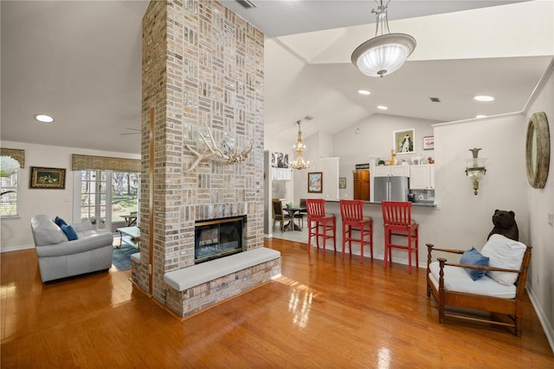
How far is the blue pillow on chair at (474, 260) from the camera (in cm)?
236.9
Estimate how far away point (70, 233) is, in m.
3.75
